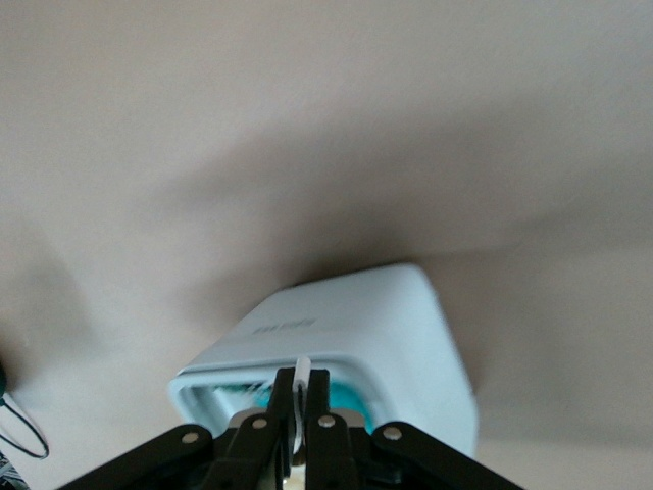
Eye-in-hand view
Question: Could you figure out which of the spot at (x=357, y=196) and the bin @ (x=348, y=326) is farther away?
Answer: the spot at (x=357, y=196)

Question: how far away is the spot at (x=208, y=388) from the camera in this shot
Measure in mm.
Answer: approximately 252 millimetres

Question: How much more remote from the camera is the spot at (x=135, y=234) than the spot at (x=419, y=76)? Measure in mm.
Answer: approximately 171 millimetres

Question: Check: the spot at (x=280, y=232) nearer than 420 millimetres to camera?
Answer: yes

